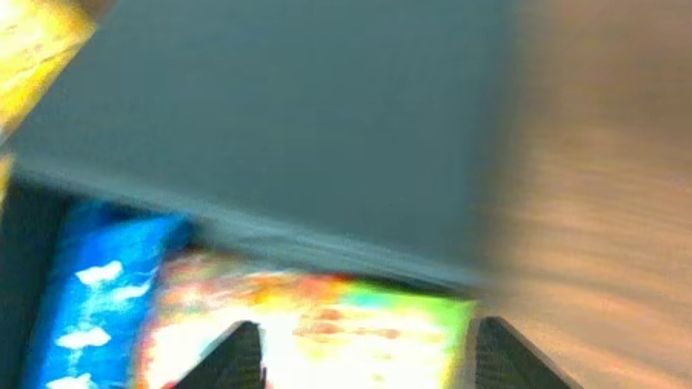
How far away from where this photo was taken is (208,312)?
9.54 inches

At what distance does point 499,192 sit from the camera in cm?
24.1

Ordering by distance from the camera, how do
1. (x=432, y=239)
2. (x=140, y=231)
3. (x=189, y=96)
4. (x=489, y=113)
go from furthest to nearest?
(x=140, y=231), (x=189, y=96), (x=489, y=113), (x=432, y=239)

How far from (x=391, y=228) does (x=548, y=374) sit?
10.2cm

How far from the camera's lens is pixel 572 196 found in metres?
0.23

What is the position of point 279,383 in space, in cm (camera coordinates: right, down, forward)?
(-3.0, 8.5, 23.0)

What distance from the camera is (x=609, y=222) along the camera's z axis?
229 mm

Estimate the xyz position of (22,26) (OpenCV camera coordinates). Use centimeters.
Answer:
(-17.0, -8.8, 26.2)

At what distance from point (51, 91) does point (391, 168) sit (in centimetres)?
15.6

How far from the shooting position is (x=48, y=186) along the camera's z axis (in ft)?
0.75

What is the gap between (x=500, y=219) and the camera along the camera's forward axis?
0.788 feet

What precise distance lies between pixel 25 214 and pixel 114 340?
0.07m

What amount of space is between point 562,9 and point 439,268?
156 mm

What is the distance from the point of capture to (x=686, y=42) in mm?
225

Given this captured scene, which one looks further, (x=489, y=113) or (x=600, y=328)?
(x=600, y=328)

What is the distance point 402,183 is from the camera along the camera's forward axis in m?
0.18

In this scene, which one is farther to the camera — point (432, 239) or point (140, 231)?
point (140, 231)

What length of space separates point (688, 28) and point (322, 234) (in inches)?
7.85

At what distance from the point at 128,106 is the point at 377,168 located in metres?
0.11

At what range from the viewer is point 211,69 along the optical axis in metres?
0.22

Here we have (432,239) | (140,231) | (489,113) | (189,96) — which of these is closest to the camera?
(432,239)

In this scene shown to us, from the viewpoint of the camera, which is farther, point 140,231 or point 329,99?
point 140,231

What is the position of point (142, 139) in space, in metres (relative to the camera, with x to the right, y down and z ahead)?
(-0.083, -0.023, 0.205)
